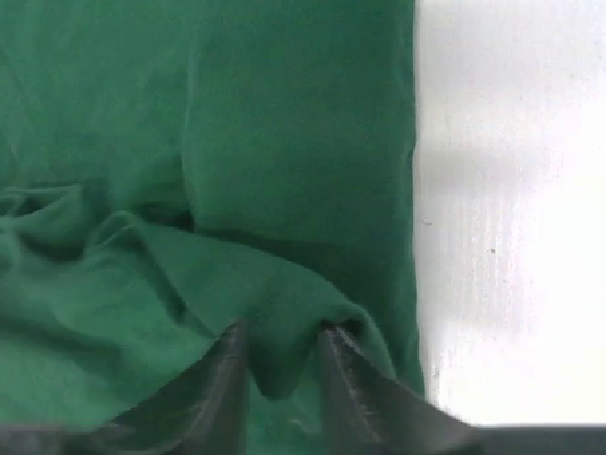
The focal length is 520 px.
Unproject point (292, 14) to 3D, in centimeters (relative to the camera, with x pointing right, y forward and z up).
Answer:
(-0.4, 19.2, 7.6)

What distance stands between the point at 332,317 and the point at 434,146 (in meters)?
0.07

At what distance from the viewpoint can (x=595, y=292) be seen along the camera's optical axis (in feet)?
0.58

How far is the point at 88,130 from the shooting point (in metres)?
0.24

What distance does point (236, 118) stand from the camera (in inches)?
7.78

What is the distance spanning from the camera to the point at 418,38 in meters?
0.19

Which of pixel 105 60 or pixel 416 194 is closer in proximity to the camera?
pixel 416 194

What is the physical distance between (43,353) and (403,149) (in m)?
0.19

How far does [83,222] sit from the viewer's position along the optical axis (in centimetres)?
23.7

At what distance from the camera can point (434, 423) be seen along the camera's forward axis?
75 millimetres

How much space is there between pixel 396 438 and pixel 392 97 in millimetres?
143

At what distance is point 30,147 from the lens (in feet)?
0.83

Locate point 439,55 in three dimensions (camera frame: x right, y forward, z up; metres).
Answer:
(0.047, 0.188, 0.060)

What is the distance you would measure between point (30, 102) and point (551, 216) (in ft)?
0.76

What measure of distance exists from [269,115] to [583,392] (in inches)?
5.79

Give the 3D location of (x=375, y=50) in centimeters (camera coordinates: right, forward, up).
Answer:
(2.5, 18.9, 6.2)

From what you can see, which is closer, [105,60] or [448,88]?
[448,88]

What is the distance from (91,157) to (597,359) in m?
0.22

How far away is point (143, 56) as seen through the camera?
0.22 meters

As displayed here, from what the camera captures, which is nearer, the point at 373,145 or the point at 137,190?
the point at 373,145

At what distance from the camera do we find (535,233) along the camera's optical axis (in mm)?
182
